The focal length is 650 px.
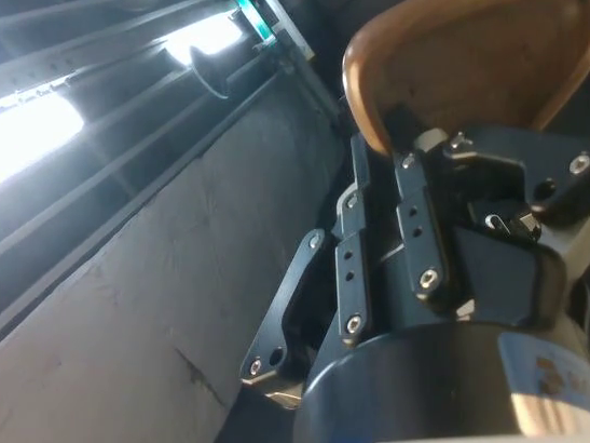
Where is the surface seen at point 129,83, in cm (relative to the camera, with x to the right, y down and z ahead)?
(-78.9, -65.8, 319.2)

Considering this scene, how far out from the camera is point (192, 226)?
9.984 ft

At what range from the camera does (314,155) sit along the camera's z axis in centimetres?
439.4

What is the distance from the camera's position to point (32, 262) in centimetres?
234.1

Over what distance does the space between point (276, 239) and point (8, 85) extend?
1575 mm

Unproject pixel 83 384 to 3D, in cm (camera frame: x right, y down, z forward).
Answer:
(-70.8, 54.5, 223.0)

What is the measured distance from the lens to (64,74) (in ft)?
9.008

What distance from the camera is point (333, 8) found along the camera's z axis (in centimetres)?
462.6

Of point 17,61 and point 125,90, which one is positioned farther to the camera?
point 125,90

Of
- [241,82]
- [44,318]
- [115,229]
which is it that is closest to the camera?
[44,318]

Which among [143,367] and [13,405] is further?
[143,367]

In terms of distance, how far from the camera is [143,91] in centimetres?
324.5

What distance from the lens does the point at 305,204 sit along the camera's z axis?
3992 mm

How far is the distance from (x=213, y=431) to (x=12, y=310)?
914 millimetres

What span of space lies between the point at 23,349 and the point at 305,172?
2.369 metres

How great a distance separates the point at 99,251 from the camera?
2540 mm

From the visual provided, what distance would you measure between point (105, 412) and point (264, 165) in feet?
6.221

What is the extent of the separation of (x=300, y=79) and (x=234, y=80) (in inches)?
29.71

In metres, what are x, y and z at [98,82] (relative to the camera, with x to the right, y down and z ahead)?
(-0.883, -0.624, 3.012)

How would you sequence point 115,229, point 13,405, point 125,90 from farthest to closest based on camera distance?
point 125,90 → point 115,229 → point 13,405

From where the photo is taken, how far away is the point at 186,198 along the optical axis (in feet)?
10.170

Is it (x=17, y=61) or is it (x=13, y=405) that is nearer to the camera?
(x=13, y=405)

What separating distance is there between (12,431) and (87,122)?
135.0 cm
